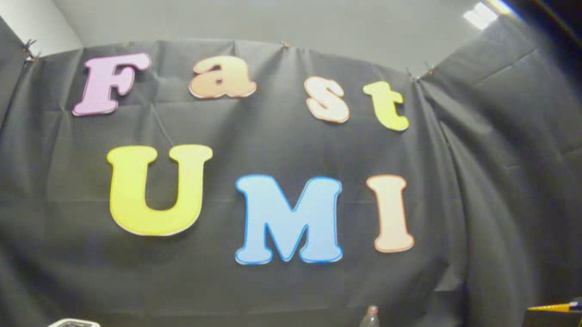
Q1. Tell me how far into the scene pixel x=241, y=308 sits, measured from the camera. In cm, please. Answer in JSON.
A1. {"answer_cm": 76.0}

Q2. How far from the camera would you say pixel x=70, y=181 is? In cm, please. Answer in JSON.
A2. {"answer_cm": 72.0}

Q3. Is pixel x=9, y=159 at a shallower depth than pixel x=226, y=41? Answer in JSON.
A3. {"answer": true}

Q4. please estimate depth for pixel x=391, y=326
In cm, please. Answer in JSON.
A4. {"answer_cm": 87.6}

Q5. Please determine how far apart pixel x=70, y=181 and pixel x=106, y=114 are. In cm, please. Answer in JSON.
A5. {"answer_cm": 33.3}

Q6. the depth at pixel x=358, y=211? In cm, please. Answer in JSON.
A6. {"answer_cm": 101.2}

Q7. What's the z-distance of pixel x=106, y=114 from the camera? In cm, please. Answer in JSON.
A7. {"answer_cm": 87.2}

Q8. What is the distance between pixel x=226, y=41 and pixel x=9, y=159, measured point to point? In cm, please. Answer in JSON.
A8. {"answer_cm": 113.6}

